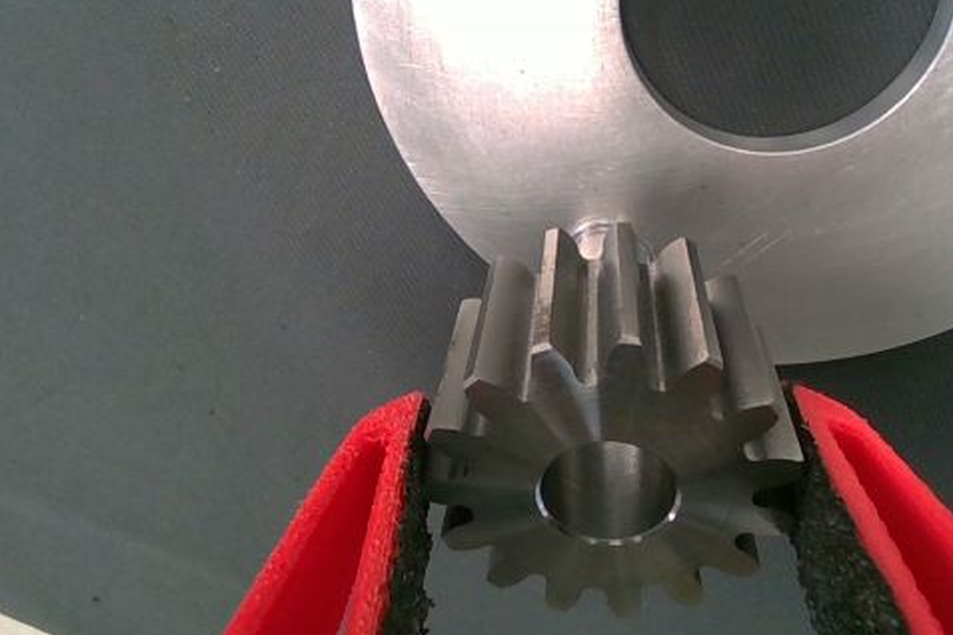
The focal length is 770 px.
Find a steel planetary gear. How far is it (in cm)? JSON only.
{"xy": [610, 428], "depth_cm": 8.0}
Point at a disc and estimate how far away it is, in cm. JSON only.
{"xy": [876, 228], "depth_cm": 12.9}
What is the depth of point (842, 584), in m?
0.07
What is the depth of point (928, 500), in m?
0.07
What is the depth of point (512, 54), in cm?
12.1
